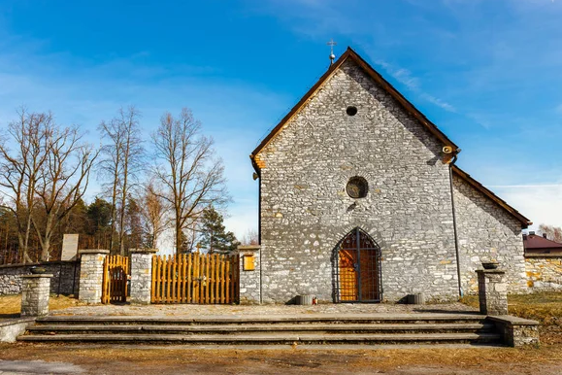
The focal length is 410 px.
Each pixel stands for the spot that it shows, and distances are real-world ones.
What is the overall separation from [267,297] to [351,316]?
4.71 meters

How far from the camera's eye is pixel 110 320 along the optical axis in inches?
392

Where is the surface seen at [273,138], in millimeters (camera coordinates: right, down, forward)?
(-289, -1842, 15466)

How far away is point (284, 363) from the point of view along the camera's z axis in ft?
24.2

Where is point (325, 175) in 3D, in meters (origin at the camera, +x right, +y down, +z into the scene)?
(1.63, -0.44, 15.05)

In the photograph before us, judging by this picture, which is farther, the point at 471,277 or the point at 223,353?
the point at 471,277

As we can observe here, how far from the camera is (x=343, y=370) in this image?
271 inches

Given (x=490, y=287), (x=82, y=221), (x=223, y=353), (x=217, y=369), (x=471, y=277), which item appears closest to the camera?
(x=217, y=369)

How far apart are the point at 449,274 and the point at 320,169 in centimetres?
573

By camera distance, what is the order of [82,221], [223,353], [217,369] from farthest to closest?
[82,221], [223,353], [217,369]

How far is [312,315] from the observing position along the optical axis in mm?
10333

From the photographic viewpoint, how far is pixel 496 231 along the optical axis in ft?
51.7

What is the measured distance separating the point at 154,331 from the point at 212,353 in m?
1.97

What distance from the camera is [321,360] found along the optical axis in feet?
24.9

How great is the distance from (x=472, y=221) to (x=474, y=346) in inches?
309

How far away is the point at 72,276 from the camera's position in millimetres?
16548

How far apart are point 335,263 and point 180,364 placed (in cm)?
804

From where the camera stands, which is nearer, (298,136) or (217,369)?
(217,369)

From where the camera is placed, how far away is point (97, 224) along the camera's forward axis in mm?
44283

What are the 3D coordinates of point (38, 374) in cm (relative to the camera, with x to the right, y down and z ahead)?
(-376, 289, 638)

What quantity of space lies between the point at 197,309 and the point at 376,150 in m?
8.32

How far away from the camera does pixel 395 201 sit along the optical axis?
48.5 ft

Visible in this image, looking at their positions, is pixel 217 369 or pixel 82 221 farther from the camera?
pixel 82 221
